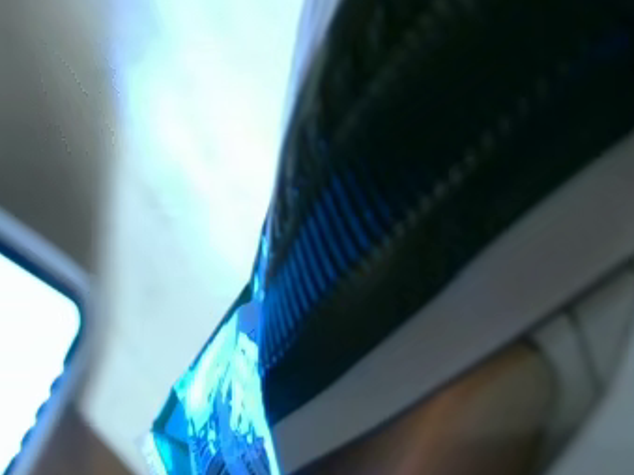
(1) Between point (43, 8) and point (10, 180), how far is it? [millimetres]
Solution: Straight line: 76 mm.
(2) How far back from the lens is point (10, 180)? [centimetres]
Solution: Estimated at 25.9 cm.
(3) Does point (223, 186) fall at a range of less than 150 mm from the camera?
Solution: no
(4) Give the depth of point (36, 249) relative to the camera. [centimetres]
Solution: The depth is 22.1 cm.
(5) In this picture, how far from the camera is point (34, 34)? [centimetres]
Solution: 22.1 cm from the camera.
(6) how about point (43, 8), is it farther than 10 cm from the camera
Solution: yes
